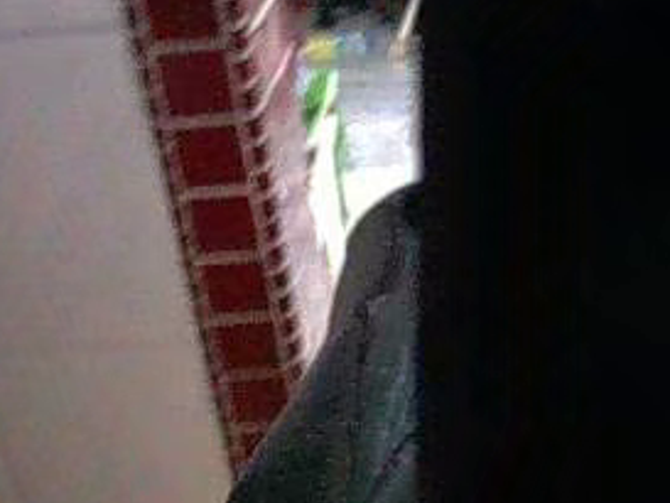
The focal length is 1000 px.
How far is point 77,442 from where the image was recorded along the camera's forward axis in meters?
0.806

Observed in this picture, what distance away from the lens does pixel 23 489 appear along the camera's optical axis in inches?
32.98

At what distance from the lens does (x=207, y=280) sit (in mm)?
703

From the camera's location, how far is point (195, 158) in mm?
657

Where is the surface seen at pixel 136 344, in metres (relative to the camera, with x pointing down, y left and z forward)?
(0.067, 0.142, 0.749)

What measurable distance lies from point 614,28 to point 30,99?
644 mm

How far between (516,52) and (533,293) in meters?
0.014

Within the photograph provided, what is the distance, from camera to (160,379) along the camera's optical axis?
2.500 feet

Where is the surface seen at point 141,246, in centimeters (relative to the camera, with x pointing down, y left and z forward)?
(-0.4, 13.1, 70.3)

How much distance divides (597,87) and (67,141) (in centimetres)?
64.6

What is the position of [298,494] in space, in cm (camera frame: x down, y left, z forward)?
(1.6, 0.2, 6.6)

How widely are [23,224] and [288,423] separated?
666 mm

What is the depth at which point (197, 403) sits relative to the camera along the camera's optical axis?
768 mm

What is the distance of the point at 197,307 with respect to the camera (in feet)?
2.362

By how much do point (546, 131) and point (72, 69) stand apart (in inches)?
24.47

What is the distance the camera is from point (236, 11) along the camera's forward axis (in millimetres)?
612

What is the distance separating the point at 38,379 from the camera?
777 millimetres
